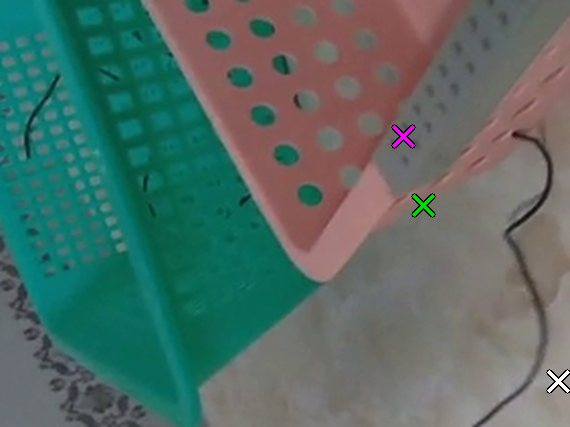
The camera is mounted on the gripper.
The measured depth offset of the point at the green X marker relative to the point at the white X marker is 1.7 inches.
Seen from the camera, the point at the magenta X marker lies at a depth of 6.6 inches.
